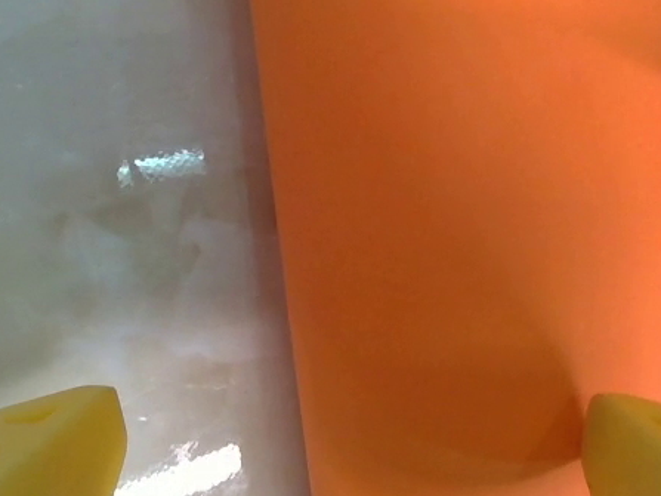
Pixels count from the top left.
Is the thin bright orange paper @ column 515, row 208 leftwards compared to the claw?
No.
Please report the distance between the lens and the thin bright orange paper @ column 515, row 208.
8.9 centimeters.
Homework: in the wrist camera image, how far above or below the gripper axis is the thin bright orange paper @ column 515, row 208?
3.3 centimeters up.
